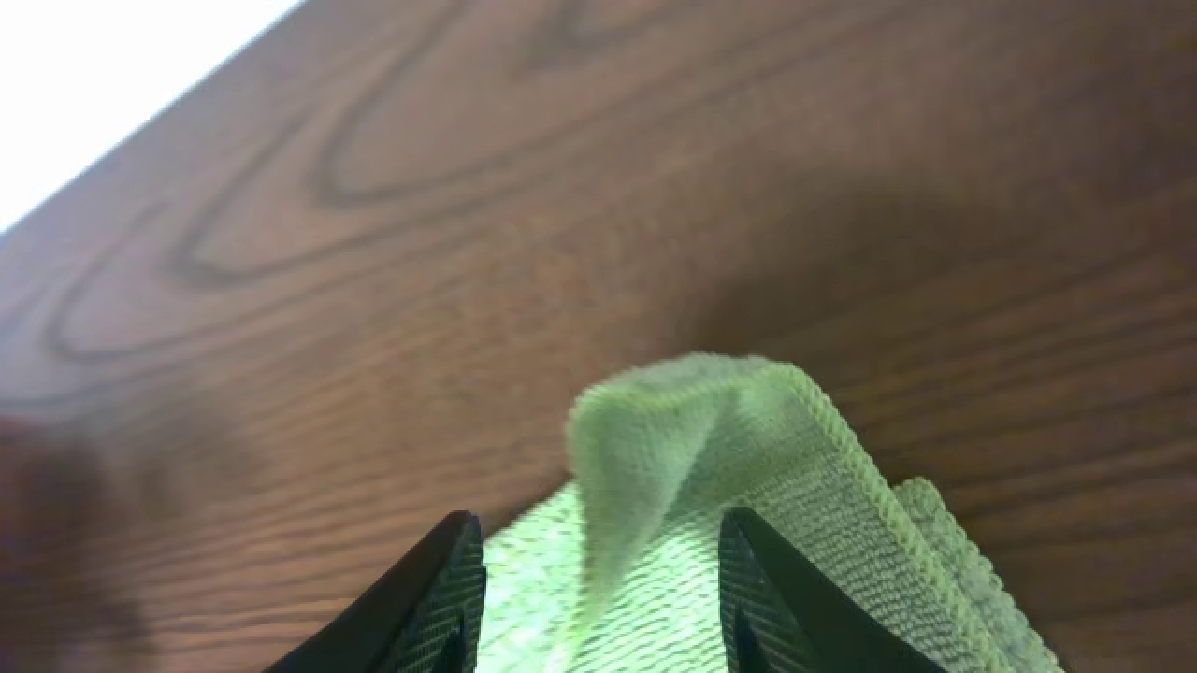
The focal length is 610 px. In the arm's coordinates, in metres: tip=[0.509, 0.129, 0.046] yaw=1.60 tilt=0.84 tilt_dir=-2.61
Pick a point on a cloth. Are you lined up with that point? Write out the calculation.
Cloth: at (707, 432)
Spot straight below the gripper: (694, 543)
Offset right in the image ≈ 0.007 m
Offset up in the image ≈ 0.024 m
Image right, in the arm's axes = (cos(yaw), sin(yaw)) = (cos(1.60), sin(1.60)) = (-0.029, 1.000)
Image up, in the arm's axes = (-sin(yaw), cos(yaw)) = (-1.000, -0.029)
Move = offset right × image right + offset up × image up = 0.007 × (-0.029, 1.000) + 0.024 × (-1.000, -0.029) = (-0.024, 0.006) m
Goal = tip + move = (0.509, 0.129) + (-0.024, 0.006) = (0.485, 0.135) m
Length of the move = √((-0.024)² + 0.006²) = 0.025 m
Lined up (within 0.02 m)? 0.025 ≥ 0.02, so no
